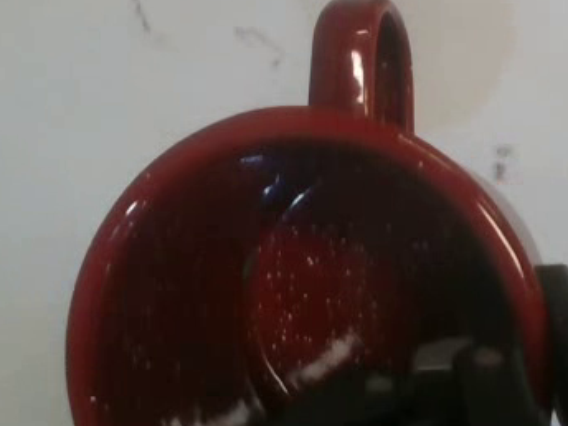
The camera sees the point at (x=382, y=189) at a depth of 22.4cm.
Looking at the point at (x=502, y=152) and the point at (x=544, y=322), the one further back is the point at (x=502, y=152).
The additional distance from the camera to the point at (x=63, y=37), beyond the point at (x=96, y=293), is 28.6cm.
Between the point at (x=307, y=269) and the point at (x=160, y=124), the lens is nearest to the point at (x=307, y=269).
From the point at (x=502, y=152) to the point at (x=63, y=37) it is 21.6cm.
